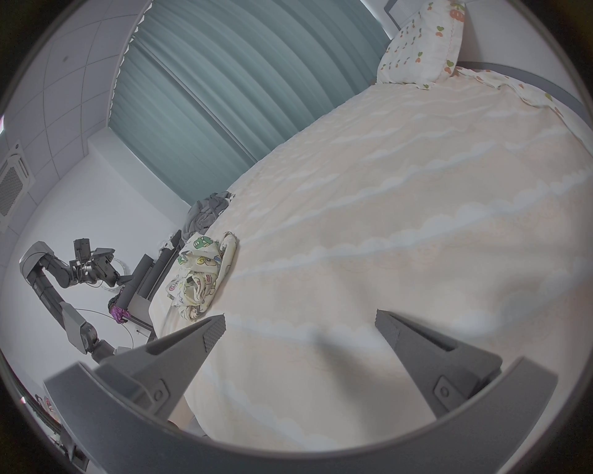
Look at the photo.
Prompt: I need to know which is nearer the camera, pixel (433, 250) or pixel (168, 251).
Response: pixel (433, 250)

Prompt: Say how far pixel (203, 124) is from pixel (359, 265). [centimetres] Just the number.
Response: 204.0

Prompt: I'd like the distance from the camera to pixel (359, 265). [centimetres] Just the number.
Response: 12.5

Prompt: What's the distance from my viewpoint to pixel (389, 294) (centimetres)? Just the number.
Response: 9.4

